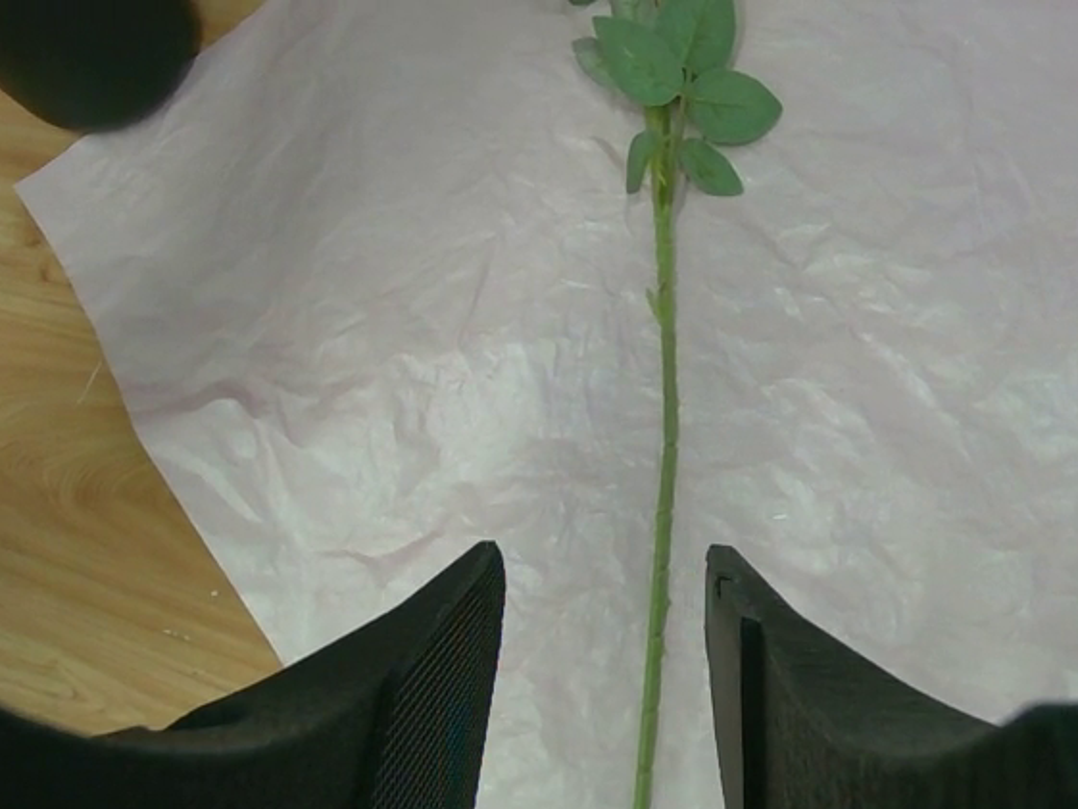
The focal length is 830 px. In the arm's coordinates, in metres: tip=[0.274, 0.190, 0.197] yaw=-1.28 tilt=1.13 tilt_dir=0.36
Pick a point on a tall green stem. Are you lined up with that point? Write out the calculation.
Tall green stem: pixel (660, 116)
Spot straight below the gripper: (692, 622)
Error right in the picture ~ -0.008 m
Error up in the picture ~ 0.209 m
Picture right, in the arm's axes = (cos(yaw), sin(yaw)) = (cos(-1.28), sin(-1.28)) = (0.287, -0.958)
Picture up, in the arm's axes = (-sin(yaw), cos(yaw)) = (0.958, 0.287)
Move = error right * picture right + error up * picture up = -0.008 * (0.287, -0.958) + 0.209 * (0.958, 0.287) = (0.198, 0.068) m
New position = tip + move = (0.274, 0.190) + (0.198, 0.068) = (0.472, 0.258) m
Length of the move = sqrt(0.198**2 + 0.068**2) = 0.209 m
Lined up (within 0.02 m)? 0.209 >= 0.02, so no
